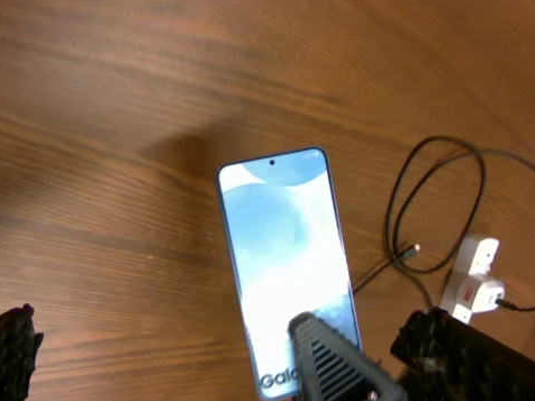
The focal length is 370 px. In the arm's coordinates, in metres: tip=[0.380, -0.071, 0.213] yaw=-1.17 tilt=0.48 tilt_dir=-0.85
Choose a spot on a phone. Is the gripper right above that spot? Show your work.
Phone: pixel (277, 198)
Going straight down, the gripper lands at: (86, 164)
Gap right in the picture: about 0.103 m
Gap up in the picture: about -0.009 m
Picture right, in the arm's axes = (cos(yaw), sin(yaw)) = (cos(-1.17), sin(-1.17)) = (0.390, -0.921)
Picture up, in the arm's axes = (-sin(yaw), cos(yaw)) = (0.921, 0.390)
Move = gap right * picture right + gap up * picture up = 0.103 * (0.390, -0.921) + (-0.009) * (0.921, 0.390) = (0.032, -0.098) m
New position = tip + move = (0.380, -0.071) + (0.032, -0.098) = (0.412, -0.169) m
Distance to move = sqrt(0.032^2 + (-0.098)^2) = 0.103 m
Lined up (within 0.02 m)? 0.103 >= 0.02, so no
